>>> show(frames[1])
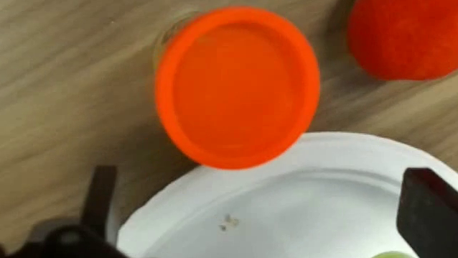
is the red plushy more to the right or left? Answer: right
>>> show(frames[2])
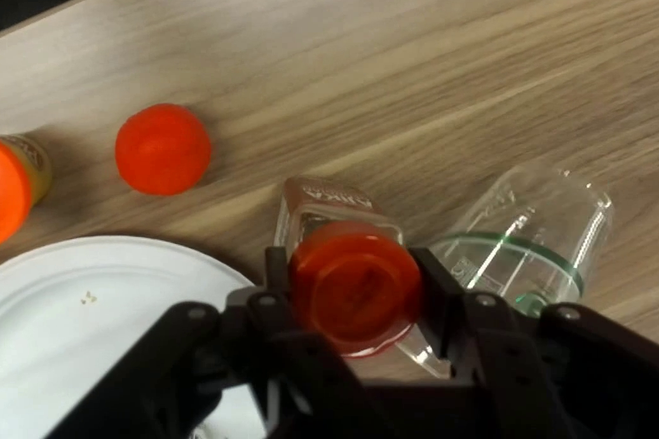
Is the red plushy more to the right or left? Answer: left
